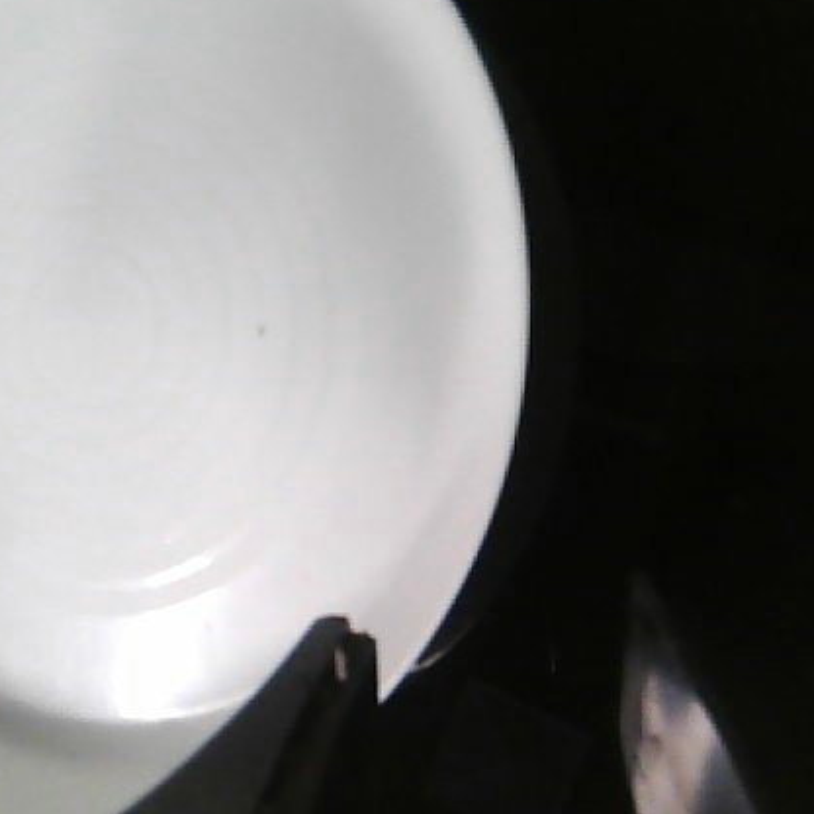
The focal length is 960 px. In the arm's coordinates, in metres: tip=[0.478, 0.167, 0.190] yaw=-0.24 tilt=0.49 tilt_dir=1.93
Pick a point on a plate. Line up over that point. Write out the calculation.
Plate: at (194, 245)
Where the gripper would land: (589, 609)
Offset right in the image: about -0.076 m
Offset up in the image: about 0.069 m
Image right, in the arm's axes = (cos(yaw), sin(yaw)) = (cos(-0.24), sin(-0.24)) = (0.971, -0.238)
Image up, in the arm's axes = (-sin(yaw), cos(yaw)) = (0.238, 0.971)
Move = offset right * image right + offset up * image up = -0.076 * (0.971, -0.238) + 0.069 * (0.238, 0.971) = (-0.057, 0.085) m
New position = tip + move = (0.478, 0.167) + (-0.057, 0.085) = (0.421, 0.252) m
Distance to move = sqrt((-0.057)^2 + 0.085^2) = 0.102 m
Already lined up (within 0.02 m)? 0.102 >= 0.02, so no
